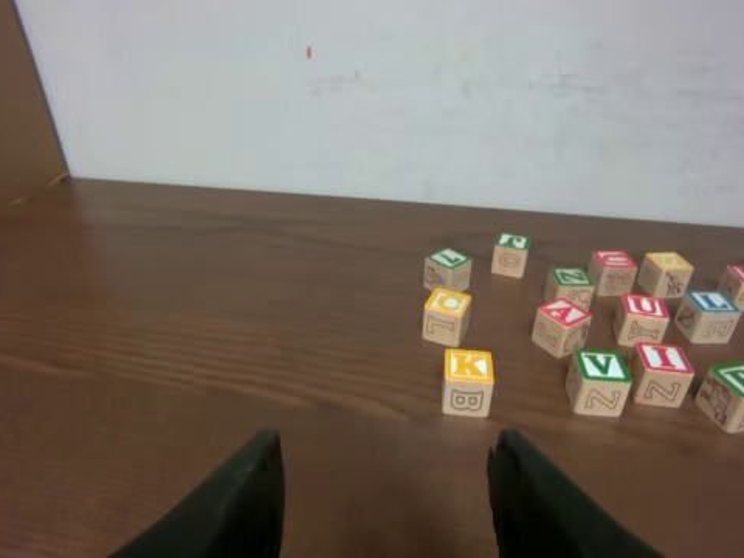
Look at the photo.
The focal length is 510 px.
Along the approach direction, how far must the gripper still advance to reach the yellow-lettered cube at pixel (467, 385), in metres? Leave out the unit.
0.179
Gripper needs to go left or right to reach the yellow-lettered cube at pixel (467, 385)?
right
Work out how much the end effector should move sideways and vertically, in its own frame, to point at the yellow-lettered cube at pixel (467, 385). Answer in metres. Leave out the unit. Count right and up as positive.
[0.052, -0.122]
